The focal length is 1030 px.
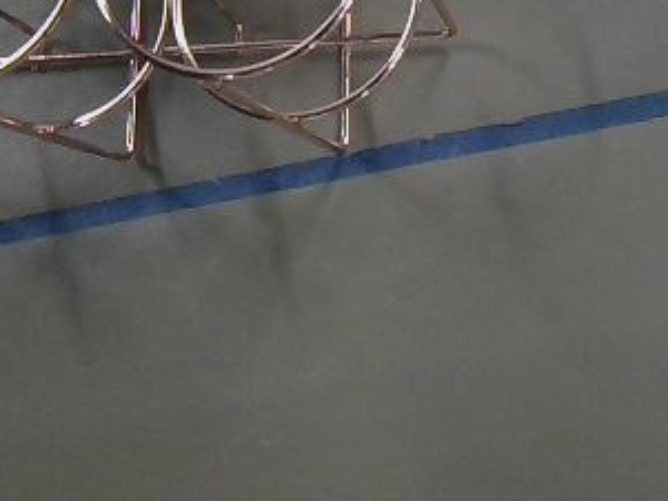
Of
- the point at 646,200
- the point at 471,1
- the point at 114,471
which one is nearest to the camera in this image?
the point at 646,200

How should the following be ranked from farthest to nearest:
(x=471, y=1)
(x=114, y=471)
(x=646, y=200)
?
(x=114, y=471)
(x=471, y=1)
(x=646, y=200)

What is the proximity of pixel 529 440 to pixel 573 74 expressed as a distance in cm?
13.5

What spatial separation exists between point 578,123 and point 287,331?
134 mm

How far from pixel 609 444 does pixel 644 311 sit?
4.8cm

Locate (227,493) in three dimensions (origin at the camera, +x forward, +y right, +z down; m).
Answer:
(0.399, -0.038, 0.089)

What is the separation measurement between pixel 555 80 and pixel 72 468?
235 millimetres

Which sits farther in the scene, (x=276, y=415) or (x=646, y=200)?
(x=276, y=415)

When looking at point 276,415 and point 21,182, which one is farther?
point 21,182

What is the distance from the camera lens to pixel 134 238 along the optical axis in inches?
16.48

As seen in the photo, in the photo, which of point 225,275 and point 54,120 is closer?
point 225,275

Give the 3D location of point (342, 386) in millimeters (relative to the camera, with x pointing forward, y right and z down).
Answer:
(389, 4, 50)

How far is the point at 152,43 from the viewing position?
42.5 cm

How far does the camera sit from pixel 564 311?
368 mm

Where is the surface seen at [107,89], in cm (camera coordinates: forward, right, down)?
(42.9, -9.0, -6.5)

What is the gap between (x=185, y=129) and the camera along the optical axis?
41.6cm

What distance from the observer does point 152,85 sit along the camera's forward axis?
422 millimetres

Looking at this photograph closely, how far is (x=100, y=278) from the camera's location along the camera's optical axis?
421 mm

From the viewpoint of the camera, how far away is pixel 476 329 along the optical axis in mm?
377

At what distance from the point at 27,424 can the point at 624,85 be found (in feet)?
0.863

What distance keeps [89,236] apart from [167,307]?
4.4 centimetres

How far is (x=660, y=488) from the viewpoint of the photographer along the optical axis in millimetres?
353

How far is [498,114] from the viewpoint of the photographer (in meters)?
0.381
